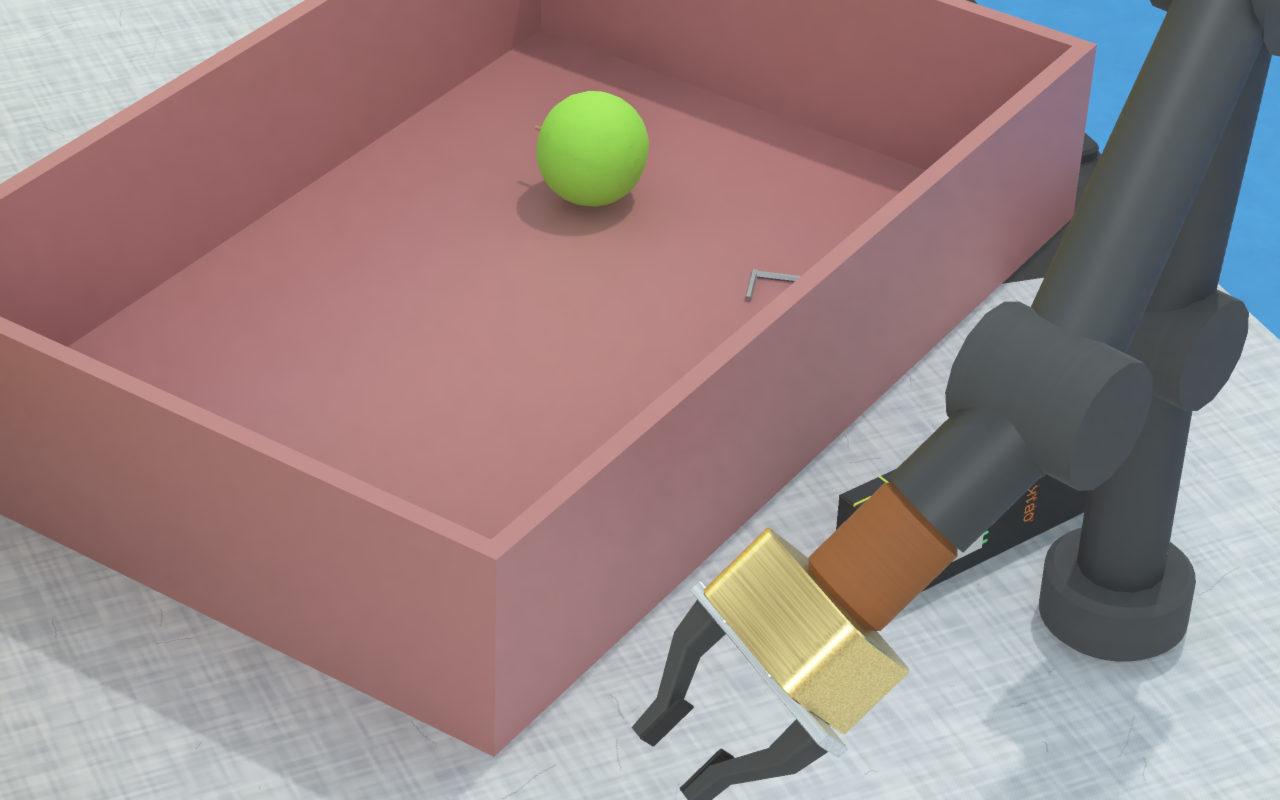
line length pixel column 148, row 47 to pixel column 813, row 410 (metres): 0.6
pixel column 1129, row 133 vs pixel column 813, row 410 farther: pixel column 813, row 410
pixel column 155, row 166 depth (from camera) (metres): 1.7
